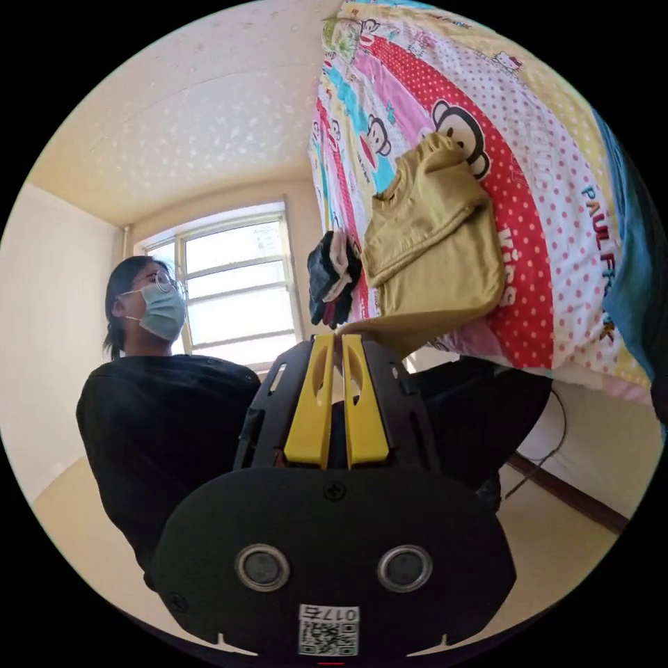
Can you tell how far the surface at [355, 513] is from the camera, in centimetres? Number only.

3.9

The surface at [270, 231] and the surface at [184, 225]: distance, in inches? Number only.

38.6

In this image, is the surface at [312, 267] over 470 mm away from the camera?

Yes

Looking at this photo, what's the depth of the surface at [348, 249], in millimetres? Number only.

843

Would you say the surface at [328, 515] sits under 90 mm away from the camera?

Yes

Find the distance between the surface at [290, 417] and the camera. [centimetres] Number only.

7.2

